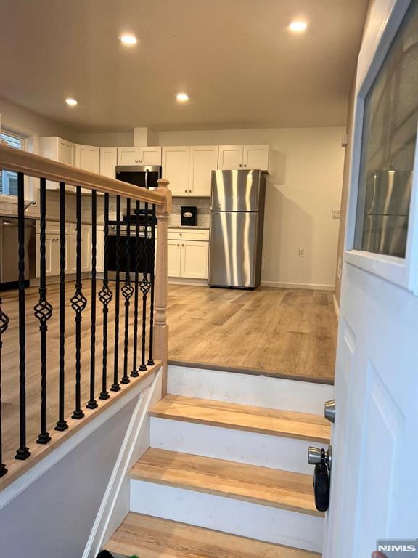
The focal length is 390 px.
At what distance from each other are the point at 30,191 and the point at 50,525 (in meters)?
4.97

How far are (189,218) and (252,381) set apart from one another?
408 cm

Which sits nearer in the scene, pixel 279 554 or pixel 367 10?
pixel 279 554

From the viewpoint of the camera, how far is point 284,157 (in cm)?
555

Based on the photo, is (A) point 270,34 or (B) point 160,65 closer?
(A) point 270,34

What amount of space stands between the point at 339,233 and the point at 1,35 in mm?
3719

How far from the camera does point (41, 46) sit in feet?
11.0

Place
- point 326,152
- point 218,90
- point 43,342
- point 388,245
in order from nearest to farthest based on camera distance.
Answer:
point 388,245 < point 43,342 < point 218,90 < point 326,152

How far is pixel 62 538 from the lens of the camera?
4.41 ft

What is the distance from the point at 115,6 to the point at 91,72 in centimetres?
126

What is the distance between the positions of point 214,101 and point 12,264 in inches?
118

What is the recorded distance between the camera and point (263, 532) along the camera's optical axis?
65.6 inches

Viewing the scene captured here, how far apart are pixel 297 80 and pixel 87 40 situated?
6.51 ft

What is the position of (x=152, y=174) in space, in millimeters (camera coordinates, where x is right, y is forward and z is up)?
(-823, 5633, 1514)

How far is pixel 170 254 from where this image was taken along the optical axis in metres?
5.67

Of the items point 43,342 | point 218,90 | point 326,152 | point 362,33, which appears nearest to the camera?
point 43,342

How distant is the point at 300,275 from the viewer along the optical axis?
5699 mm

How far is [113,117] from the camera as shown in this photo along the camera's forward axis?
5.40 metres

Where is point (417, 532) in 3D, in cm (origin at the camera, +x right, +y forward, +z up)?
(18, 33, -21)

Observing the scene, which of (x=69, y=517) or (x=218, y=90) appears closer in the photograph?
(x=69, y=517)

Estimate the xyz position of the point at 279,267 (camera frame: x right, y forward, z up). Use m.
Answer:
(1.03, 5.77, 0.18)

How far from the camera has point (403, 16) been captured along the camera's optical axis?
0.54 metres

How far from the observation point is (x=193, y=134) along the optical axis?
19.3 ft
